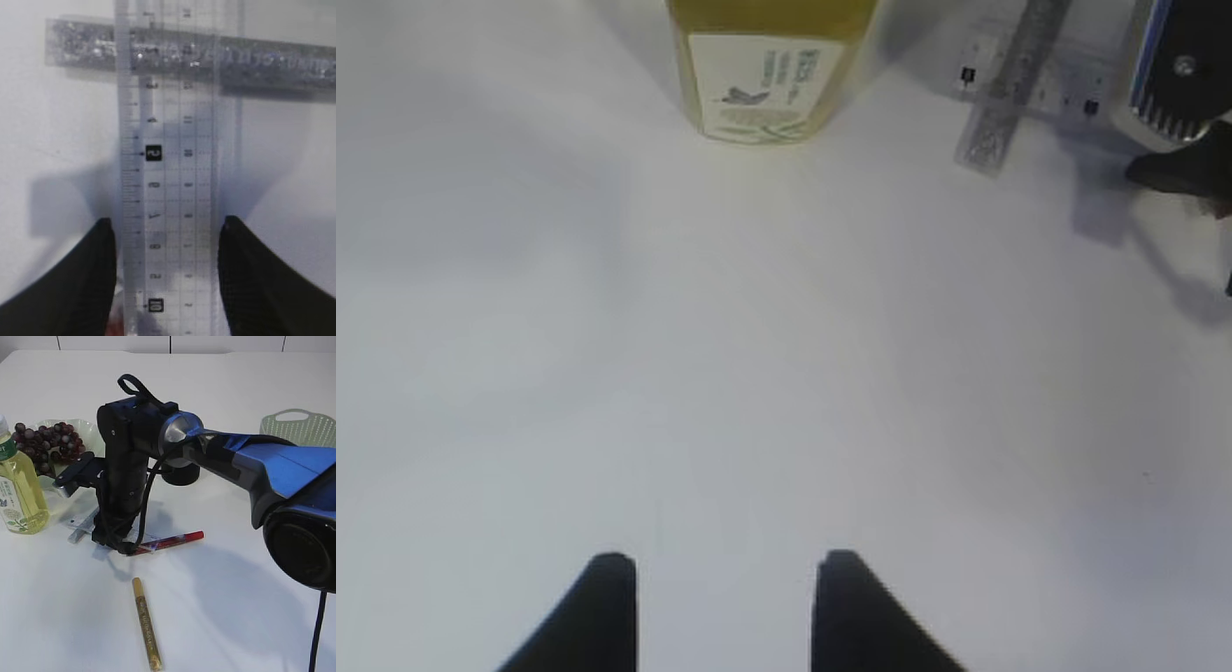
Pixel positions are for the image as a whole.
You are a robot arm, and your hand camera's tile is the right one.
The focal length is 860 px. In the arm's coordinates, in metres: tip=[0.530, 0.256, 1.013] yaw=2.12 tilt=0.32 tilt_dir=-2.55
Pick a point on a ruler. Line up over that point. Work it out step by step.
Ruler: at (1016, 79)
Spot straight below the gripper: (724, 434)
Error right in the picture ≈ 0.118 m
Error up in the picture ≈ 0.146 m
Picture right, in the arm's axes = (cos(yaw), sin(yaw)) = (cos(2.12), sin(2.12)) = (-0.522, 0.853)
Picture up, in the arm's axes = (-sin(yaw), cos(yaw)) = (-0.853, -0.522)
Move = error right × picture right + error up × picture up = 0.118 × (-0.522, 0.853) + 0.146 × (-0.853, -0.522) = (-0.186, 0.024) m
New position = tip + move = (0.530, 0.256) + (-0.186, 0.024) = (0.344, 0.280) m
Distance to move = √((-0.186)² + 0.024²) = 0.188 m
Lined up already (within 0.02 m)? 0.188 ≥ 0.02, so no
